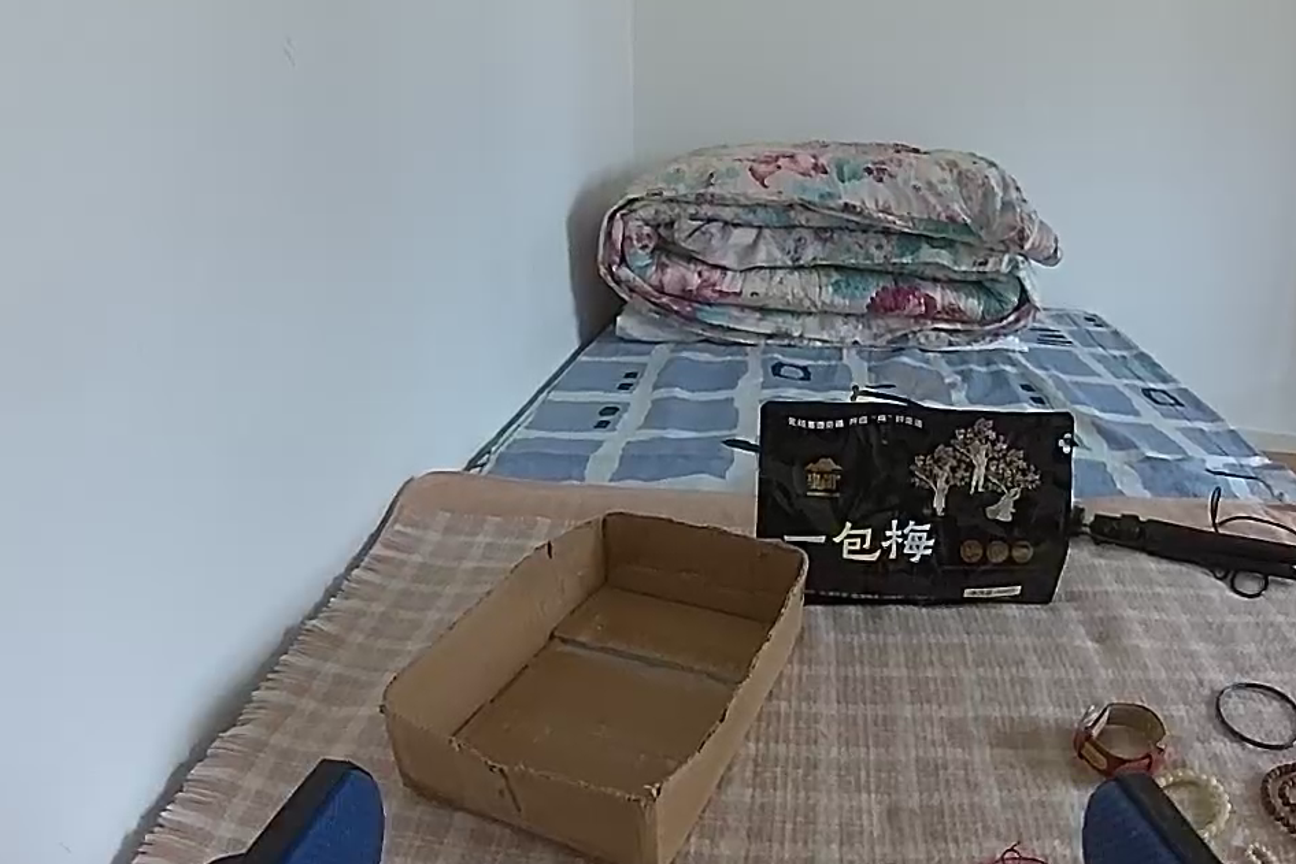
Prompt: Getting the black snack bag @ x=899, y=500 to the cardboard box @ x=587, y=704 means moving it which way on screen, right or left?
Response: Left

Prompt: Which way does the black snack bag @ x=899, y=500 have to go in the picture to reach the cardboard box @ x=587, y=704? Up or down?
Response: Down

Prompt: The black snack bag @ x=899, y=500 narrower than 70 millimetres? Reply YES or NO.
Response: NO

